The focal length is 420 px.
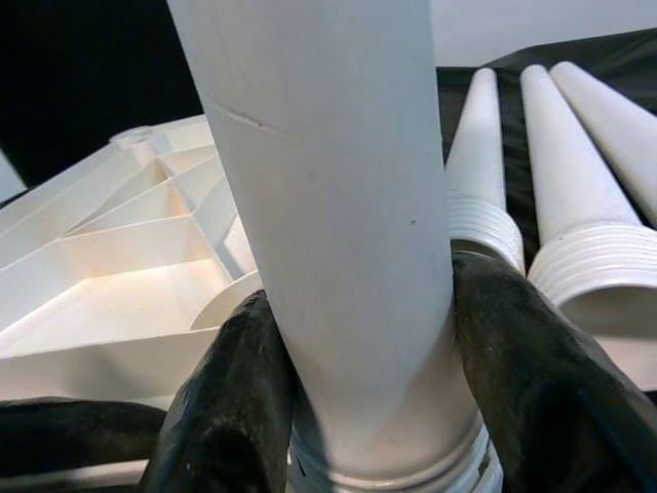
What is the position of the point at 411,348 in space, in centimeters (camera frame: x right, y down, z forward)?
(1.4, 1.8, 7.1)

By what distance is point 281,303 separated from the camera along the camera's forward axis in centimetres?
7.1

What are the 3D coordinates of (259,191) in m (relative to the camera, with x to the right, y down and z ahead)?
(-0.010, -0.007, 0.061)

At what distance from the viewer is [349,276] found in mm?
65

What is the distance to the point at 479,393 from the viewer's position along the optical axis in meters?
0.071

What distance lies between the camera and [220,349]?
0.070 m

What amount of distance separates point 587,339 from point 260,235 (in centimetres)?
5.2

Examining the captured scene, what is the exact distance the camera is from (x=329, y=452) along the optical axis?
82mm

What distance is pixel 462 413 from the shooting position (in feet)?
0.274

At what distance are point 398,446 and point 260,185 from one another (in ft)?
0.185

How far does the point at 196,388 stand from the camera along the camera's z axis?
0.063m

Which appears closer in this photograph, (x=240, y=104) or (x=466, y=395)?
(x=240, y=104)

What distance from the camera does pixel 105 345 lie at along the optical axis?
0.433ft

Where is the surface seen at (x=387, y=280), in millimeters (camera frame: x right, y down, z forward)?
(9, 6, 65)

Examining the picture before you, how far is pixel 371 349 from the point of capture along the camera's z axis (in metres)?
0.070

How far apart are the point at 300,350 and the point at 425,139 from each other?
4.2 centimetres

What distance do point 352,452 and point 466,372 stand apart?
0.027m

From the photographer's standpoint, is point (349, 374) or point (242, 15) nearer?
point (242, 15)

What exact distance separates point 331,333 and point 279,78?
0.040 m

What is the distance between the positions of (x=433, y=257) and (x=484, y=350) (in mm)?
17
